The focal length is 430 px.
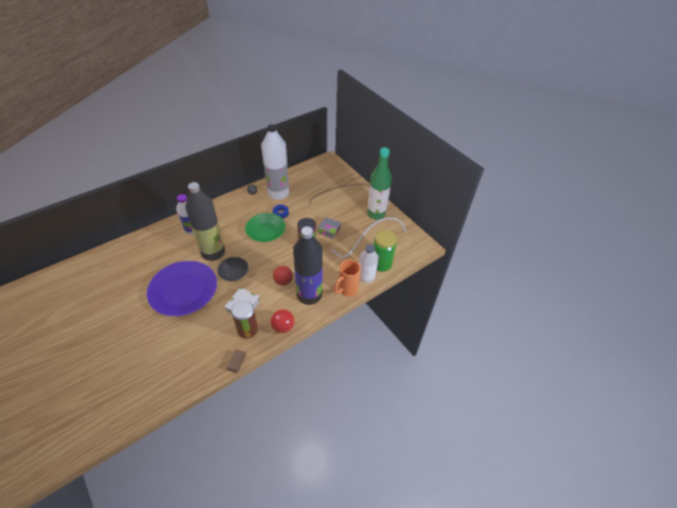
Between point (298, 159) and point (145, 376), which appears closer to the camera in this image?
point (145, 376)

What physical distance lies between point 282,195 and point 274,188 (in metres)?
0.049

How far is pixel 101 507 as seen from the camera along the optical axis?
177.4cm

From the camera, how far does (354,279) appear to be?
1372 millimetres

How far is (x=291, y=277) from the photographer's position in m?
1.431

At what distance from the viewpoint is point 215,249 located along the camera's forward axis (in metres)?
1.480

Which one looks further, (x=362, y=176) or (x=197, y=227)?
(x=362, y=176)

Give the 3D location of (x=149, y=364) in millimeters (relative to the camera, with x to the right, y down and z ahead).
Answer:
(-557, 326, 1259)

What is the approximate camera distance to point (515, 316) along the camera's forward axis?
8.006 ft

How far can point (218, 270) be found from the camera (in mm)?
1456

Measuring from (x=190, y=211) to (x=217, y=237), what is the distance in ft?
0.488

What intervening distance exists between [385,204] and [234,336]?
734mm

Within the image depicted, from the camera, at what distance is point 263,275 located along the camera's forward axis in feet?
4.865

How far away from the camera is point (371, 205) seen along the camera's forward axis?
163.1cm

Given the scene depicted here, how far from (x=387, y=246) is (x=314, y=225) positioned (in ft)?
0.870

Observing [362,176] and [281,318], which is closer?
[281,318]

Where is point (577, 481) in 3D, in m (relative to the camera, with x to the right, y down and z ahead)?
(1.059, 1.007, 1.895)

